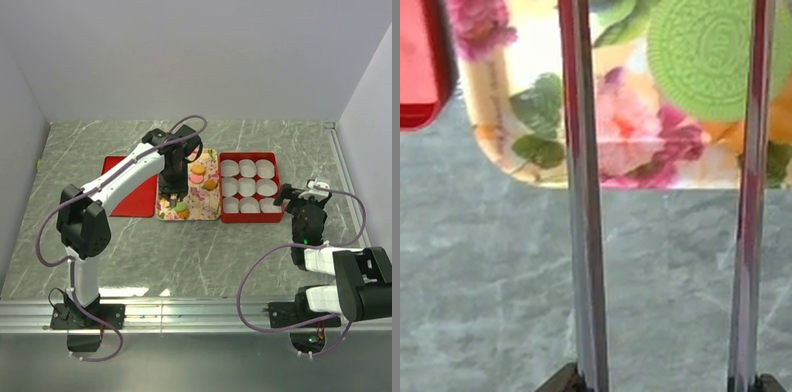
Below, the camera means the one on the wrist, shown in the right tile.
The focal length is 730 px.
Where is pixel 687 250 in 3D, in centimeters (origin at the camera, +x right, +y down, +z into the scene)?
(3.5, 2.1, 27.7)

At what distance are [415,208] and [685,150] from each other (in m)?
0.10

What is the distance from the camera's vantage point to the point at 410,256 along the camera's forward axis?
0.963 feet

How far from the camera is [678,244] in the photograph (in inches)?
10.91

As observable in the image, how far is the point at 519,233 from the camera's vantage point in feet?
0.93

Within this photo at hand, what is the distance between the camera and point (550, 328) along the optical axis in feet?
0.99

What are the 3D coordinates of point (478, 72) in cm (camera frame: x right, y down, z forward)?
(-3.6, -3.8, 24.1)

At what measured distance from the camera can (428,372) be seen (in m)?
0.32

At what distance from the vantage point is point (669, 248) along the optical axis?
278mm

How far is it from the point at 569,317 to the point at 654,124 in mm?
93

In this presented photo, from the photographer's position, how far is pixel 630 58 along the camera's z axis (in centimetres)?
24.1

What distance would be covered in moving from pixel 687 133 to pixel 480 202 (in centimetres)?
8.2

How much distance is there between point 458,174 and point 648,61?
88mm

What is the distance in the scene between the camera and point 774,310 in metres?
0.29

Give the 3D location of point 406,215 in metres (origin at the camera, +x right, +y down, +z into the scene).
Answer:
(-0.070, 0.008, 0.285)

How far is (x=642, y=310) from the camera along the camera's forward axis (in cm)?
29.4

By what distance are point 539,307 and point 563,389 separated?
173mm

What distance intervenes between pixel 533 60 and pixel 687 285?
4.08 inches
